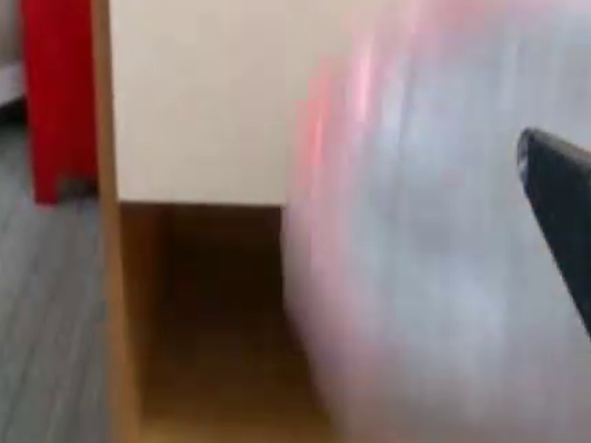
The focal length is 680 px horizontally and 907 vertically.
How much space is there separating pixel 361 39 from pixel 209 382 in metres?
0.328

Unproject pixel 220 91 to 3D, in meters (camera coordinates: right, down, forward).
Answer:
(-0.041, -0.053, 0.365)

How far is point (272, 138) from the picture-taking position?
0.378 m

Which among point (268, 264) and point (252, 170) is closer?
point (252, 170)

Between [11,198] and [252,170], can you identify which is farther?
[11,198]

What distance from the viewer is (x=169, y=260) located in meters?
0.721

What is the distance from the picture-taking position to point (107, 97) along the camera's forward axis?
36.8 cm

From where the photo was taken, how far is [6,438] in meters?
0.638

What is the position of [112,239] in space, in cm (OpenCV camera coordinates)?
(-11.3, 0.8, 41.2)

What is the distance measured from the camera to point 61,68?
0.882 meters

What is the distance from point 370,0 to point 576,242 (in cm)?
25.0

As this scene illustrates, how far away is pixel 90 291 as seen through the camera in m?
0.806

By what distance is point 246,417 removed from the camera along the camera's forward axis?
58.9 cm

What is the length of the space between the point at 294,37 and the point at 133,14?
0.280ft

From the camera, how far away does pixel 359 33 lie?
1.178ft

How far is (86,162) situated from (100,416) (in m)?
0.340
